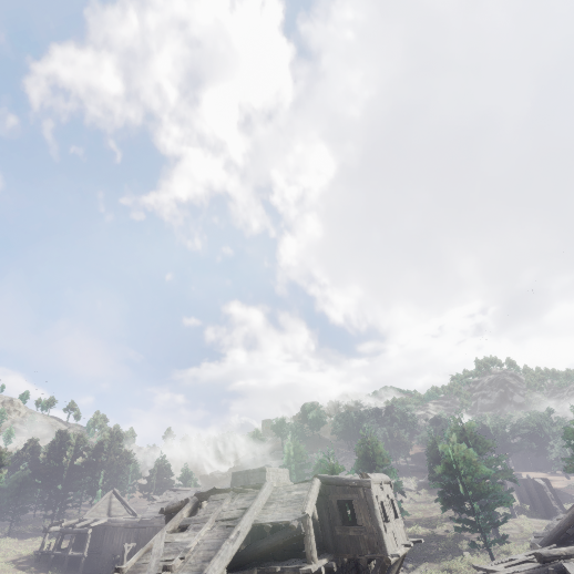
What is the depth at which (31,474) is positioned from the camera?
6105 cm

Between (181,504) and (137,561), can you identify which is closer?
(137,561)

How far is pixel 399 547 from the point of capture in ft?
50.5

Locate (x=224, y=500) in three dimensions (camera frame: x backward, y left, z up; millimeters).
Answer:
(-16573, 3134, -10622)

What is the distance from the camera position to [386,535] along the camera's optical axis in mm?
14719

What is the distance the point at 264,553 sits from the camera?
44.3 ft

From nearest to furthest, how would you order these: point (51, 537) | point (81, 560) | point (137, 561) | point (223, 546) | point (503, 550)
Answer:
point (223, 546)
point (137, 561)
point (503, 550)
point (81, 560)
point (51, 537)

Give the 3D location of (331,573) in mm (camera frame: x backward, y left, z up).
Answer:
(-14169, -1777, -11981)

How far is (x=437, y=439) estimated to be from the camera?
4464cm

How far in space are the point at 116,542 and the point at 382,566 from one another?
36823 mm

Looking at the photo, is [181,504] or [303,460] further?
[303,460]

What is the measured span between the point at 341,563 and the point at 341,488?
9.06 feet

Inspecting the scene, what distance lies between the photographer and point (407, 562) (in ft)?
101

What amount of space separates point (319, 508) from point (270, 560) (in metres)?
3.25

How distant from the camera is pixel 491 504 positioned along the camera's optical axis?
88.3ft

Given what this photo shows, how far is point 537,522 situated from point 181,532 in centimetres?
4423

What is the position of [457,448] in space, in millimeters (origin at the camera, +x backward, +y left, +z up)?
(-29646, -13797, -13659)

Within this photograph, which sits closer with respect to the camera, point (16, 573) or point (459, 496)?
point (459, 496)

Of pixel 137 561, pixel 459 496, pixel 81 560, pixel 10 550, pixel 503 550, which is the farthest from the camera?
pixel 10 550

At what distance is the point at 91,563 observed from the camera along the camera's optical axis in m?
36.4

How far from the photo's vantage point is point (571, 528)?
18719 millimetres

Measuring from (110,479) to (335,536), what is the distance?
5387 cm

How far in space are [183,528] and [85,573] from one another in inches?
1278
